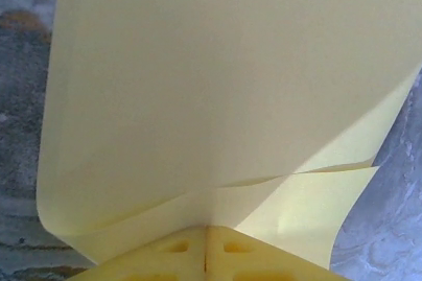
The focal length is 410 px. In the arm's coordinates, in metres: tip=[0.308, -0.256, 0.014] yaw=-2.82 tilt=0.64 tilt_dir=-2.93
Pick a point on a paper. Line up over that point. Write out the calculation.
Paper: pixel (275, 1)
Going straight down, the gripper lands at: (198, 245)
Gap right in the image ≈ 0.017 m
Gap up in the image ≈ 0.053 m
Image right, in the arm's axes = (cos(yaw), sin(yaw)) = (cos(-2.82), sin(-2.82)) = (-0.949, -0.316)
Image up, in the arm's axes = (-sin(yaw), cos(yaw)) = (0.316, -0.949)
Move = gap right * image right + gap up * image up = 0.017 * (-0.949, -0.316) + 0.053 * (0.316, -0.949) = (0.001, -0.056) m
New position = tip + move = (0.308, -0.256) + (0.001, -0.056) = (0.309, -0.312) m
Length of the move = sqrt(0.001^2 + (-0.056)^2) = 0.056 m
Lined up before moving (within 0.02 m)? 0.056 >= 0.02, so no
